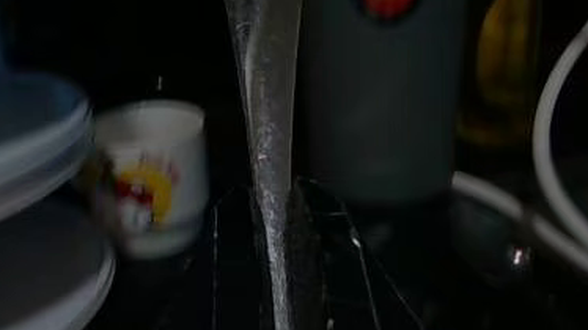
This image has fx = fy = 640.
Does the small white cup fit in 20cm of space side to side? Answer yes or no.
Yes
